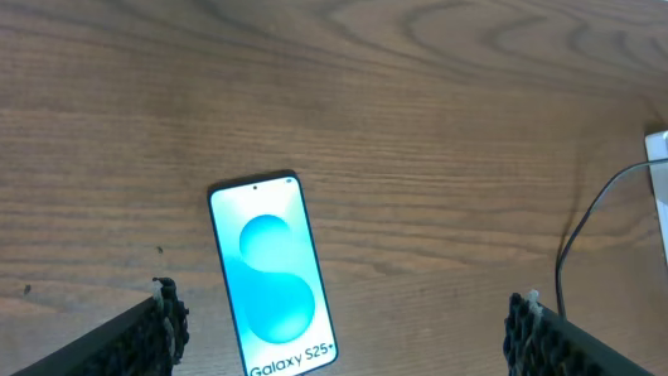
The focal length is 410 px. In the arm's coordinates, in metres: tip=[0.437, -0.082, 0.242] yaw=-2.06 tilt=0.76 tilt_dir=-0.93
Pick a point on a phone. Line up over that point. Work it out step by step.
Phone: at (260, 218)
Where the gripper would land: (227, 281)
Offset right in the picture: about 0.022 m
Offset up in the picture: about 0.049 m
Picture right, in the arm's axes = (cos(yaw), sin(yaw)) = (cos(-2.06), sin(-2.06)) = (-0.470, -0.883)
Picture up, in the arm's axes = (-sin(yaw), cos(yaw)) = (0.883, -0.470)
Move = offset right * picture right + offset up * picture up = 0.022 * (-0.470, -0.883) + 0.049 * (0.883, -0.470) = (0.033, -0.042) m
Target = tip + move = (0.437, -0.082) + (0.033, -0.042) = (0.470, -0.124) m
Distance to move = sqrt(0.033^2 + (-0.042)^2) = 0.053 m
Lined up before moving (within 0.02 m)? 0.053 >= 0.02, so no
